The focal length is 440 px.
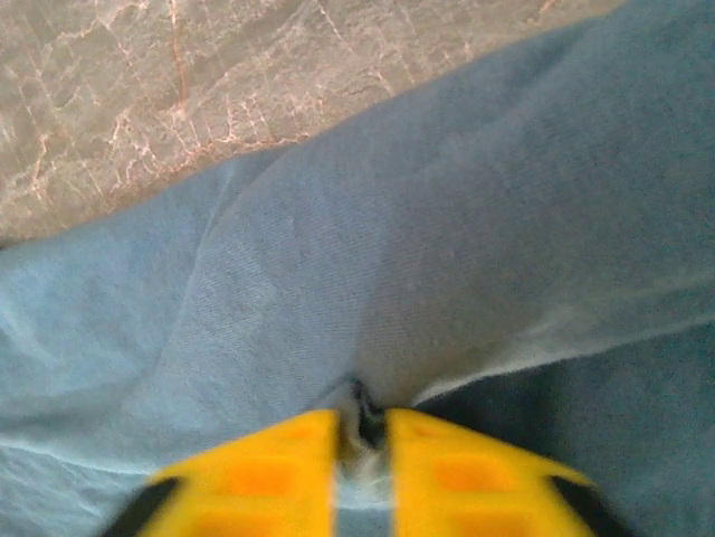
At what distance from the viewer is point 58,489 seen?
237mm

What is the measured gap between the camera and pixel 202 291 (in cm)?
12.4

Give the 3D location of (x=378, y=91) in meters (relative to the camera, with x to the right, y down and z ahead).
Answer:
(0.004, -0.043, 0.107)

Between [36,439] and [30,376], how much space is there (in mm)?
32

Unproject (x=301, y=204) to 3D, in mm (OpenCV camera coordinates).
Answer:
(-15, -15, 106)

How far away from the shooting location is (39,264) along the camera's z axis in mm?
162

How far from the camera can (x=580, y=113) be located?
83 millimetres

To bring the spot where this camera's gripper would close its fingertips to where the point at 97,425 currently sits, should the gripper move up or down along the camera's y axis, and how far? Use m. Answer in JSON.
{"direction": "down", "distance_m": 0.029}

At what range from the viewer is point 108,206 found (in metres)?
0.162

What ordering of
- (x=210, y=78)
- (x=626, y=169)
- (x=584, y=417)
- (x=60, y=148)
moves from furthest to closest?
(x=60, y=148), (x=210, y=78), (x=584, y=417), (x=626, y=169)

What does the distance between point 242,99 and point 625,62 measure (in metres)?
0.095

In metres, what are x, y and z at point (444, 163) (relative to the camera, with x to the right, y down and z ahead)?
(0.018, -0.022, 0.093)

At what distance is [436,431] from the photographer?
7.9cm

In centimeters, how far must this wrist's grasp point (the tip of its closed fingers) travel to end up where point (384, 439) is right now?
0.8

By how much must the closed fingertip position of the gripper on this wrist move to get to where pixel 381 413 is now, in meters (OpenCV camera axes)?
(0.004, 0.000, 0.010)

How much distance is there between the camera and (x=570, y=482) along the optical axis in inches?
2.45

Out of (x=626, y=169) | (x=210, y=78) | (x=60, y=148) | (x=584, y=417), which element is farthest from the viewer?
(x=60, y=148)

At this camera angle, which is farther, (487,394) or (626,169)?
(487,394)

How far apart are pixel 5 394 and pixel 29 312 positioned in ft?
0.232

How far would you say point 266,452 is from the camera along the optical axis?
2.82 inches

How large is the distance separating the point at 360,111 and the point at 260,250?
4.3cm

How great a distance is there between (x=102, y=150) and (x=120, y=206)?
21 millimetres

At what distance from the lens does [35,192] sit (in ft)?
0.592

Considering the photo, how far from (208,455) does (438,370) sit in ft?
0.174

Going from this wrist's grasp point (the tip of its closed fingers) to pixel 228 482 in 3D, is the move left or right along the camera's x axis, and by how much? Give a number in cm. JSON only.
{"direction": "left", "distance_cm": 2.1}

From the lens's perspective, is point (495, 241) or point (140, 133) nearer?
point (495, 241)

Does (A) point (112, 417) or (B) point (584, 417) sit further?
(A) point (112, 417)
